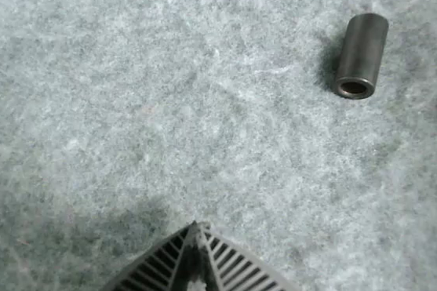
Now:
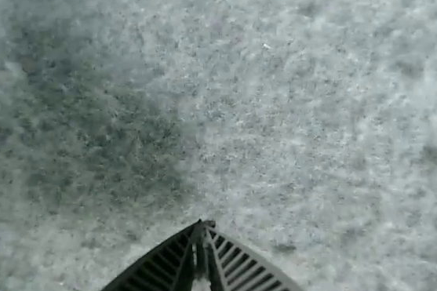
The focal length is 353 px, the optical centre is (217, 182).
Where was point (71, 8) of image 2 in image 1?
out of view
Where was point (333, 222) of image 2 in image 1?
[177, 73]
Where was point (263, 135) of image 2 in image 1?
[94, 28]
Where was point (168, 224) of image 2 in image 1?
[32, 125]
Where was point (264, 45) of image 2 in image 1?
out of view
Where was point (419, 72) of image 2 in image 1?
out of view
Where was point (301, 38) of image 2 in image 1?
out of view
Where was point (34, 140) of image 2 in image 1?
out of view
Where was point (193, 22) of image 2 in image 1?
out of view
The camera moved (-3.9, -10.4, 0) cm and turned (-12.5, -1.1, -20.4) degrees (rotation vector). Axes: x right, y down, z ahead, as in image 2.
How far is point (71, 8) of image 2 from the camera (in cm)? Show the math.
Same point in image 1: out of view, so can't triangulate
Depth by eye ~ 15.0 cm
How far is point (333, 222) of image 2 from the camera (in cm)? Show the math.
Same point in image 1: (177, 73)
Lens distortion: small
With the camera's turn undone = (177, 73) rotated by (12.5, 1.1, 20.4) degrees = (239, -24)
Disparity in y = -24 - 222 = -246 px
Pixels from centre = -24 - 182 = -206 px
Depth = (focal length * move down - pixels from centre * move ahead) / disparity = (353 * (-10.4) - (-206) * 0) / (-246) = (-3671.2 - 0) / (-246) = -3671.2 / (-246) = 14.9 cm
